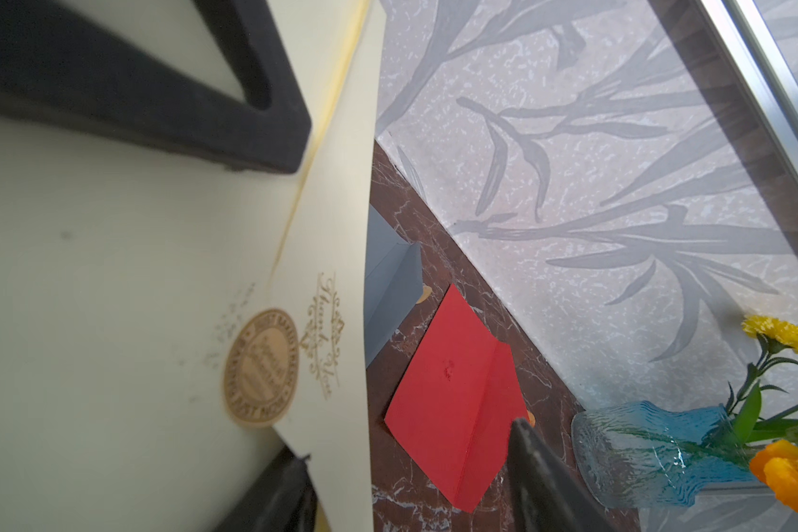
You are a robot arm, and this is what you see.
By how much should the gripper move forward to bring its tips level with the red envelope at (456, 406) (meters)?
~0.195 m.
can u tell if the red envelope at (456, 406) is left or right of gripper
Right.
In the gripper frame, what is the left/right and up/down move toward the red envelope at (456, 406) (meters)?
Right: 0.049 m, down: 0.231 m.
